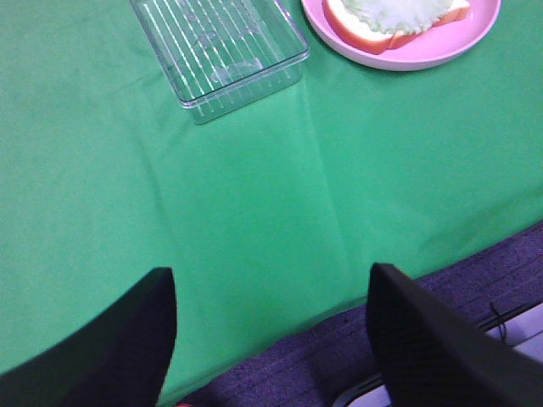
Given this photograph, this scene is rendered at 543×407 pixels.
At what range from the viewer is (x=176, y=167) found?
40.5cm

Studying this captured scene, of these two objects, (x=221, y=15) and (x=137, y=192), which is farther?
(x=221, y=15)

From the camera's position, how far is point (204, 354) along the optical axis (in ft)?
1.132

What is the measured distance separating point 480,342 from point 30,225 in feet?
1.319

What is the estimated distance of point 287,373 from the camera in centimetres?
87.6

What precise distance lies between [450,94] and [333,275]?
0.224m

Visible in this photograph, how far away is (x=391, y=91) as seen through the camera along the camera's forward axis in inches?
16.99

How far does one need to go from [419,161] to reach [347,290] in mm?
143

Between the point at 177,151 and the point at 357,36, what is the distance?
0.218 metres

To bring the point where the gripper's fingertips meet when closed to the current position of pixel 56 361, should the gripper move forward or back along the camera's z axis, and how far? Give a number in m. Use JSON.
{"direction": "back", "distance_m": 0.048}

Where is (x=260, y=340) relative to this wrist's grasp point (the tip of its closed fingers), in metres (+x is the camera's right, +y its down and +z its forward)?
(-0.007, 0.098, 0.229)

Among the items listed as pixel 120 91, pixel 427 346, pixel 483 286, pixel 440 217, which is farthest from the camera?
pixel 483 286

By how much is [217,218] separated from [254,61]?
176 millimetres

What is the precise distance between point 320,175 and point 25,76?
325mm

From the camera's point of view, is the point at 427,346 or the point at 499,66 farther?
the point at 499,66

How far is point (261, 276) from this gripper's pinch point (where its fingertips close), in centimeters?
25.1

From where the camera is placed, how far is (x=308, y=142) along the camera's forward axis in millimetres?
412

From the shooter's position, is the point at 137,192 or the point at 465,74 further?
the point at 465,74

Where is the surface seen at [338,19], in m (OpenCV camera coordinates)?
(0.072, -0.172, 0.439)

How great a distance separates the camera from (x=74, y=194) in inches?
15.62

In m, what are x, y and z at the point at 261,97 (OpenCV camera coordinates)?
(-0.008, -0.090, 0.427)

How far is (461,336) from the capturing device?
0.264 ft

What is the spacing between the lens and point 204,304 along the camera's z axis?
35.9cm

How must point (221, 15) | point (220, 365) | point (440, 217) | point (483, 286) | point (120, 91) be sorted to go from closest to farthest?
point (220, 365), point (440, 217), point (120, 91), point (221, 15), point (483, 286)

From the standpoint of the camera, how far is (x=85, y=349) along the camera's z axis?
0.077 m

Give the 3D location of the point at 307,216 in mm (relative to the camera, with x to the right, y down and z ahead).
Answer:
(35, 29, 386)

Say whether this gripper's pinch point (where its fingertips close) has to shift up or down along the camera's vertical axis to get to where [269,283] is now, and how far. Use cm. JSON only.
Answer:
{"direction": "down", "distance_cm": 5.4}
